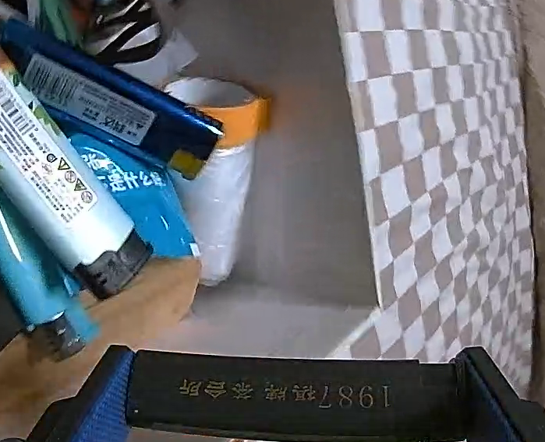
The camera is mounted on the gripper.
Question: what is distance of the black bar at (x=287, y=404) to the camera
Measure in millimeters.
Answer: The camera is 96 millimeters from the black bar at (x=287, y=404).

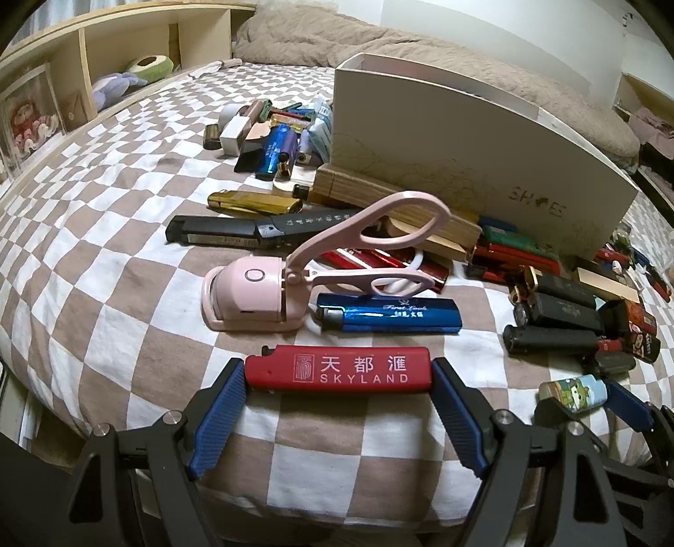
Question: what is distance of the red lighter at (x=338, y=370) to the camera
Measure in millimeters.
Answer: The camera is 103 millimeters from the red lighter at (x=338, y=370).

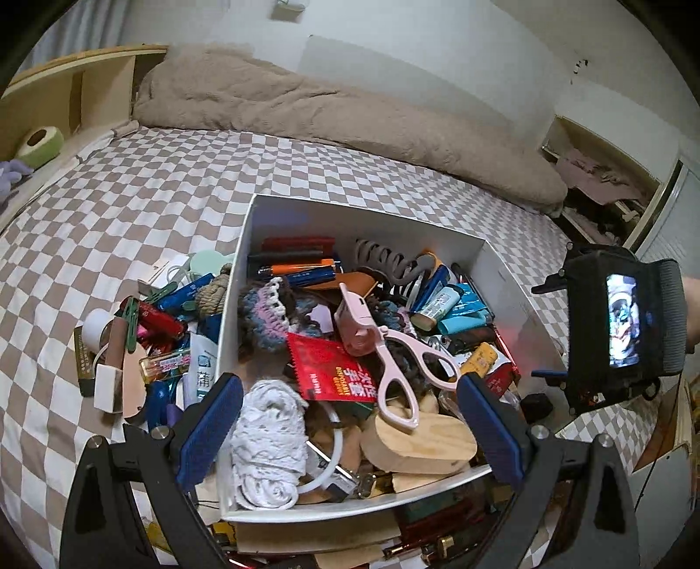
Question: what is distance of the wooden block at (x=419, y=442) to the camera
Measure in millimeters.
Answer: The camera is 155 millimeters from the wooden block at (x=419, y=442).

